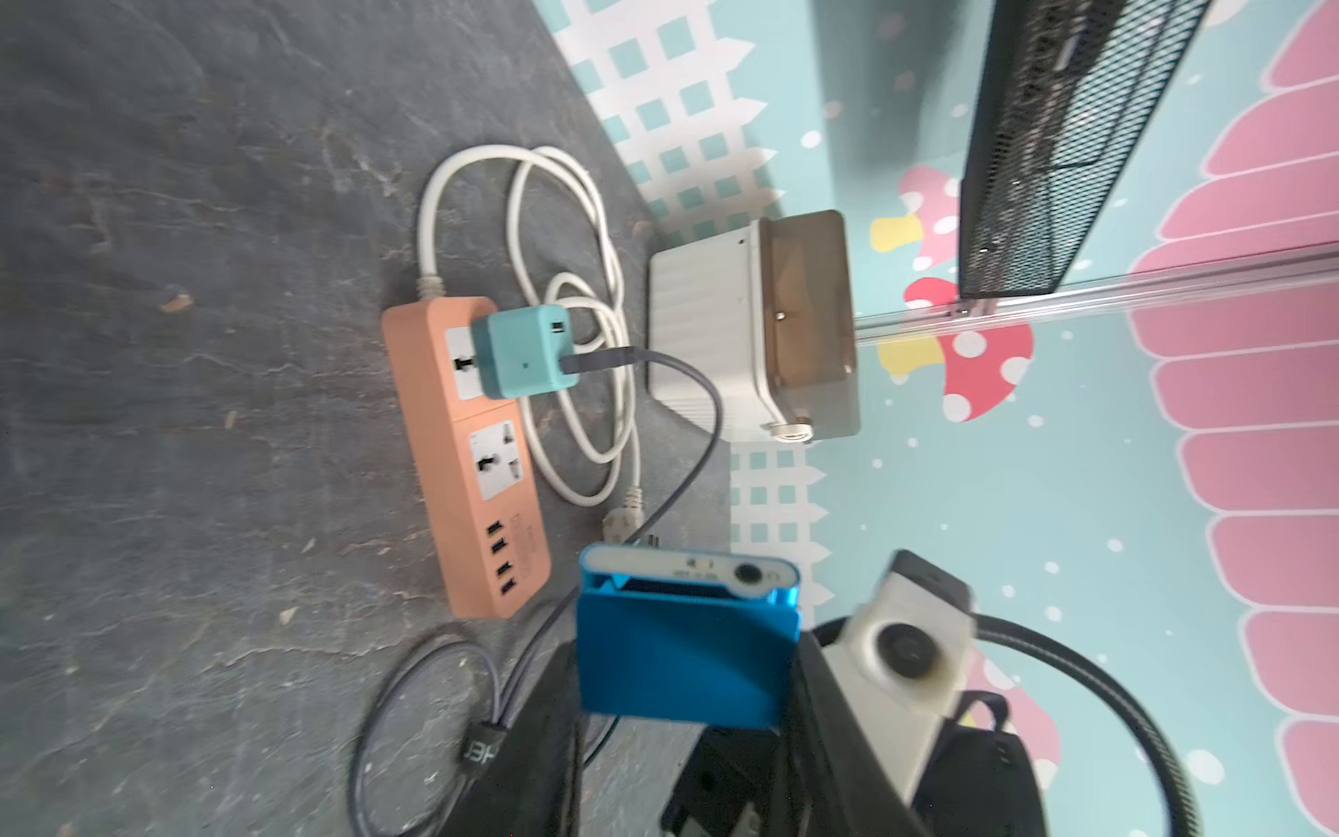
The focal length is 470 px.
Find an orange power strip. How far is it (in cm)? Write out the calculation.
Location: (467, 440)
Edge pixels: (435, 299), (505, 616)
Apparent span = √((505 - 435)² + (616 - 299)²) = 325 px
Real span ≈ 15.4 cm
Distance = focal length · real span / apparent span = 470 · 15.4 / 325 = 22.3 cm
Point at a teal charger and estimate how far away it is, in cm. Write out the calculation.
Location: (523, 338)
Edge pixels: (476, 359), (573, 344)
Apparent span = √((573 - 476)² + (359 - 344)²) = 98 px
Real span ≈ 5.1 cm
Distance = focal length · real span / apparent span = 470 · 5.1 / 98 = 24.5 cm
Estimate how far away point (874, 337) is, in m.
0.832
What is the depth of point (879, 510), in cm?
74.3
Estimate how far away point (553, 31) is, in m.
0.434
